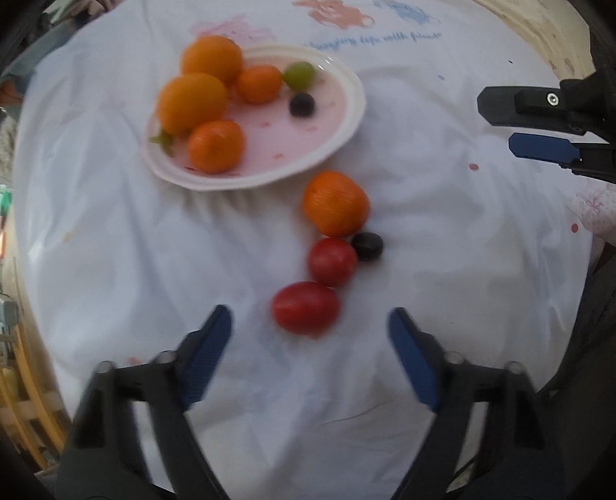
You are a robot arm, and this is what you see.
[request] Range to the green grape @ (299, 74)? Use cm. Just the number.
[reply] 17.7
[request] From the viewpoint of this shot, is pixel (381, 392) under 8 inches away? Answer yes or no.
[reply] Yes
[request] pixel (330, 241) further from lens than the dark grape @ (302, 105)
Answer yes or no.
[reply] No
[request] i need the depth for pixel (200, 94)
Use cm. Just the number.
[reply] 13.9
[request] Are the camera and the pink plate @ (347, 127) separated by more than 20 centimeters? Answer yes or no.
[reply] No
